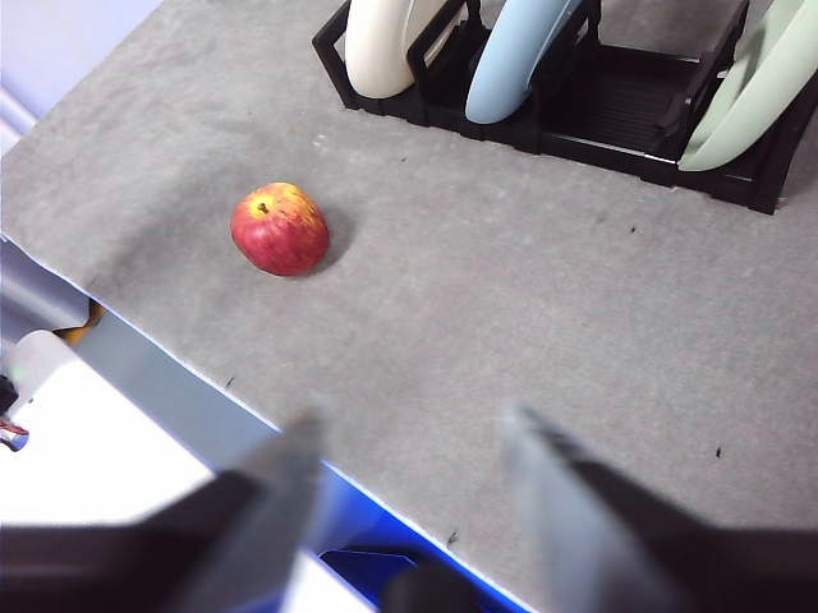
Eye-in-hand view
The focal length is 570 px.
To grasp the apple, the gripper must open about 7.7 cm.
